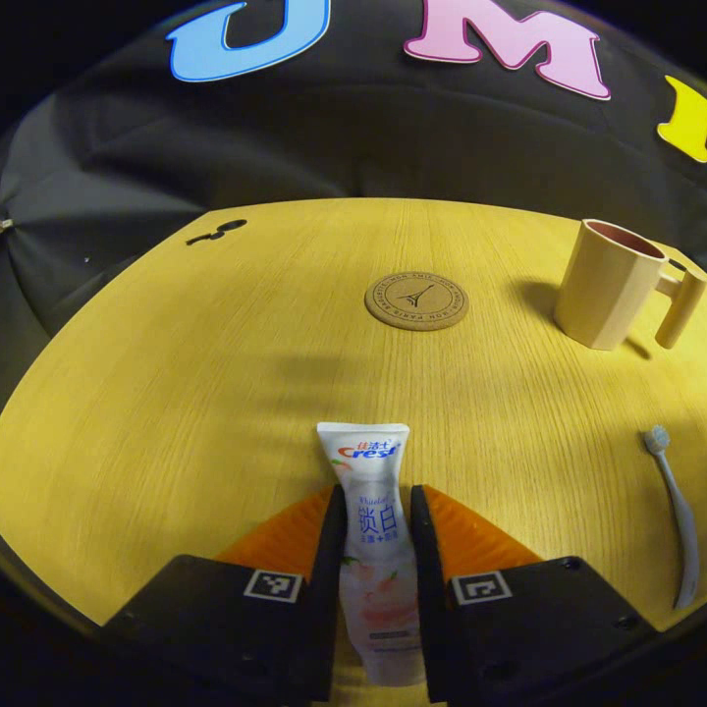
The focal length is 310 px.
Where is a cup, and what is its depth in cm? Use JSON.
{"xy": [612, 278], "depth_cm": 18.7}
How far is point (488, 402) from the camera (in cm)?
20.9
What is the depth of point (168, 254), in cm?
41.0
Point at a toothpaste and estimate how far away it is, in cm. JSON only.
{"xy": [363, 448], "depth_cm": 14.7}
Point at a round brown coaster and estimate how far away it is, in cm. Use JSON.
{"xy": [415, 300], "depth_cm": 29.1}
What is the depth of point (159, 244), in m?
0.451
